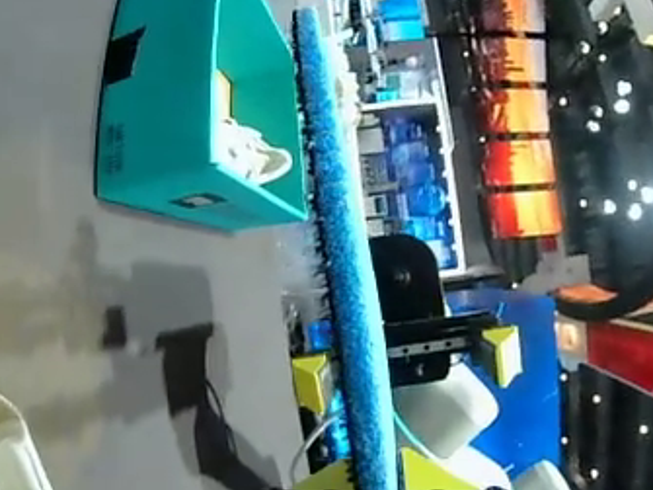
the depth at the surface at [412, 139]? approx. 6.98 metres
From where this photo was taken, how far away is the surface at [593, 291]? approx. 5.68 metres
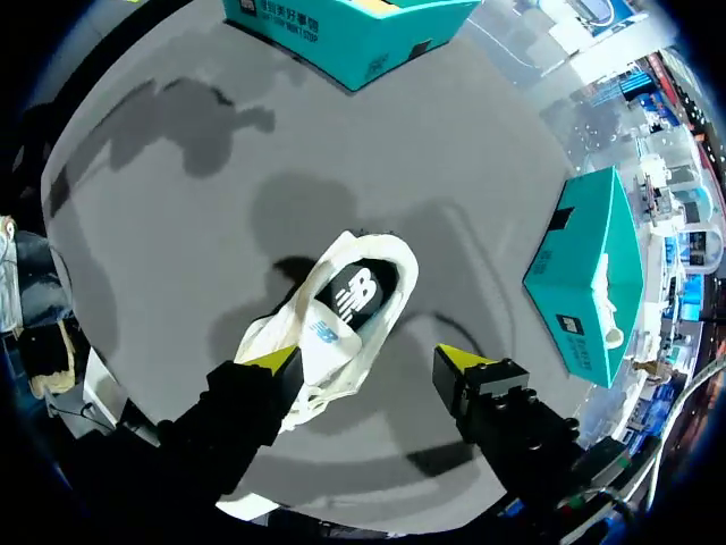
the depth at the dark insole seen at [361, 290]? approx. 0.25 metres
From where this photo was taken, how far away is the surface at [166, 228]? approx. 0.23 metres
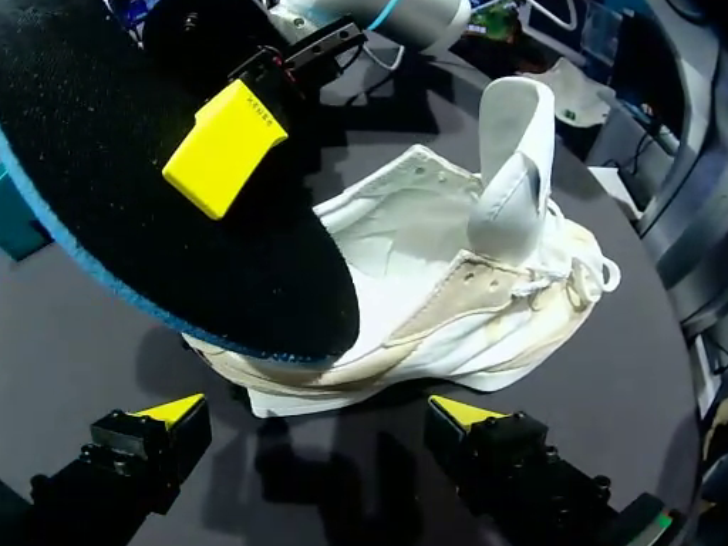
the depth at the shoe seen at [457, 280]? approx. 0.10 metres
From where this photo was taken, how far away is the surface at [150, 100]? approx. 0.06 metres
